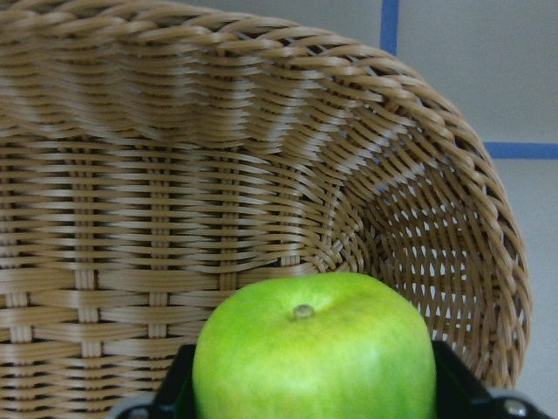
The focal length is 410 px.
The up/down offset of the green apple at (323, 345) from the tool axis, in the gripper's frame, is 2.2 cm up.
